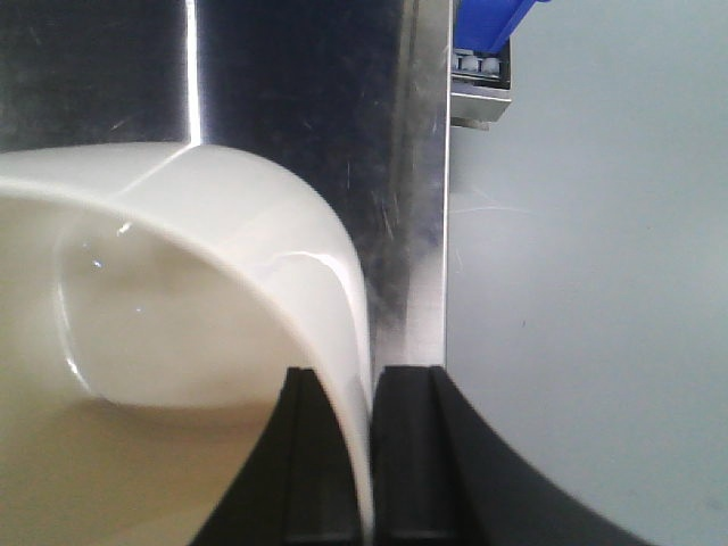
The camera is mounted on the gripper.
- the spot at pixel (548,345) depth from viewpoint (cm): 95.8
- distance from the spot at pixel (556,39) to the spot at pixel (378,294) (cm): 101.4
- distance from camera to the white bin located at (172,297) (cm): 17.8
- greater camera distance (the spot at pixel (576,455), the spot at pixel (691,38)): spot at pixel (691,38)
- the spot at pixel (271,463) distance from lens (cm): 8.1
